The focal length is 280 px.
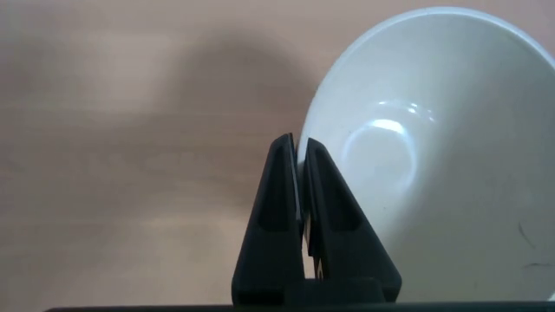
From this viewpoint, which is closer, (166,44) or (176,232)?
(176,232)

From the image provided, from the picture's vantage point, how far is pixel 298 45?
0.267 meters

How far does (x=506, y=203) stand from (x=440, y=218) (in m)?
0.034

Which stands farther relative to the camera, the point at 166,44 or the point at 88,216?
the point at 166,44

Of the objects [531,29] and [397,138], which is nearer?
[397,138]

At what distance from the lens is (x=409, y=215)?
0.568ft

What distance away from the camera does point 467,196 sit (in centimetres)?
16.7

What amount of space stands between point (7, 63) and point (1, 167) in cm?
7.9

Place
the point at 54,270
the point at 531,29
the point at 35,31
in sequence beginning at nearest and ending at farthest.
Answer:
the point at 54,270
the point at 35,31
the point at 531,29

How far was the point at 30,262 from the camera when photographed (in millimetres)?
153

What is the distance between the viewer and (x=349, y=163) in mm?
168

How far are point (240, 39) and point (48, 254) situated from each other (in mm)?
211

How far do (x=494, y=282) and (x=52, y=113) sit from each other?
279mm

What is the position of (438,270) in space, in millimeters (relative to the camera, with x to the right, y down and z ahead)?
(88, 61, 154)

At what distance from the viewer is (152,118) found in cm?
20.3

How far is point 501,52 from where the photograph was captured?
139 millimetres

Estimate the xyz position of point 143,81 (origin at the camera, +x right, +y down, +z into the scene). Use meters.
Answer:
(-0.102, -0.059, 0.214)

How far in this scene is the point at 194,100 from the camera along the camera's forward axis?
0.217m

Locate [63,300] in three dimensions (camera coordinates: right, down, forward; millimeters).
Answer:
(-115, 75, 150)

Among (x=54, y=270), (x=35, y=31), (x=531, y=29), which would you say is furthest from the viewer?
(x=531, y=29)

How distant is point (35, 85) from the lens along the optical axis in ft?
0.633

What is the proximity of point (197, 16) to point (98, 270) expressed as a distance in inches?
8.46

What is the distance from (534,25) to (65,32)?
1.768ft
